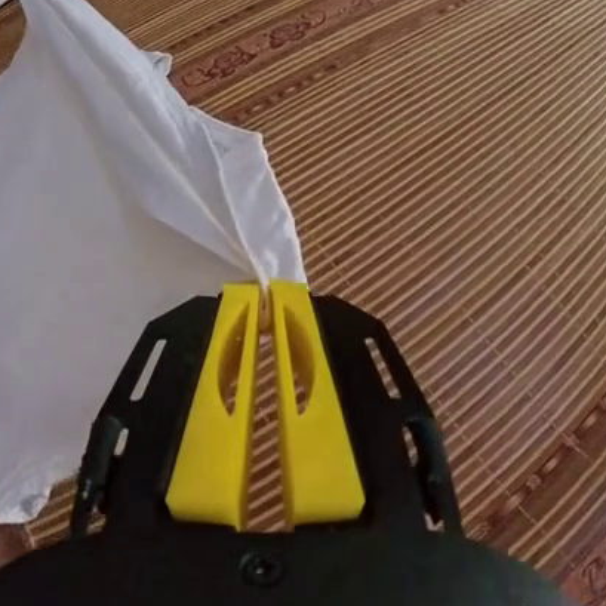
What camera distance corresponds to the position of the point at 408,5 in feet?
2.193

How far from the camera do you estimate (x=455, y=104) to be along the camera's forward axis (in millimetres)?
566

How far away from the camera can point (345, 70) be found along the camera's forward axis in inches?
24.19

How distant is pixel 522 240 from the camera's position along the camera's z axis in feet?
1.590

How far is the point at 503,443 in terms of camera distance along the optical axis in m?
0.420

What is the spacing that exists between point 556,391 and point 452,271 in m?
0.185

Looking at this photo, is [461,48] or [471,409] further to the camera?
[461,48]

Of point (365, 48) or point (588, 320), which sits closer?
point (588, 320)

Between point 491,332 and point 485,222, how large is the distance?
0.455 feet

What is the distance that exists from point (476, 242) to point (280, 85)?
1.285ft

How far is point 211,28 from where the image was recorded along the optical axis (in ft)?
2.274

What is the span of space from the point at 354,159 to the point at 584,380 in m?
0.404

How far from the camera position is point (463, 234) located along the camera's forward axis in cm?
49.6

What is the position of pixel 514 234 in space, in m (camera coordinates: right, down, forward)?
(0.267, -0.077, 0.488)

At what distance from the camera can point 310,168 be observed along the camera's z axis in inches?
21.69

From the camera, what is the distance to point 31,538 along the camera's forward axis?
400mm

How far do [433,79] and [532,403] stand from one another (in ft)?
1.601

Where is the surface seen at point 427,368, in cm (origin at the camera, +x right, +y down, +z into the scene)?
(13.7, 7.3, 45.4)

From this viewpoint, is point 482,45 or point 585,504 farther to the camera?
point 482,45

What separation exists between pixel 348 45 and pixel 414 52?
115mm

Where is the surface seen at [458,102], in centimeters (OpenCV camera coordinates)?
(24.3, -29.3, 56.6)
